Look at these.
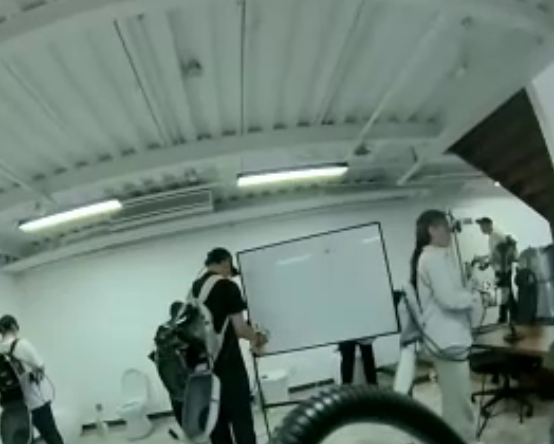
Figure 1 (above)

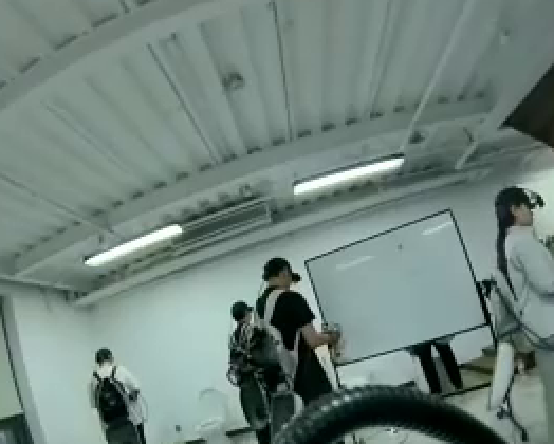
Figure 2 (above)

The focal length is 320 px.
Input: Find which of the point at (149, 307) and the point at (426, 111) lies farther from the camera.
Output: the point at (149, 307)
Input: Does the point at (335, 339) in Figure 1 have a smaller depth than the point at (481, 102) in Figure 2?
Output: yes
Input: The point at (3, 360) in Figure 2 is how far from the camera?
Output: 2.53 meters
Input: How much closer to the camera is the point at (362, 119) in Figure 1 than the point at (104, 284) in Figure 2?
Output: 0.92 meters
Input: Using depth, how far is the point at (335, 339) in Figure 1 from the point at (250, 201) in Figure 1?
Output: 2.50 meters
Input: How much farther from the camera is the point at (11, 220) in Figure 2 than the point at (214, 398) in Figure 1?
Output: 0.82 meters
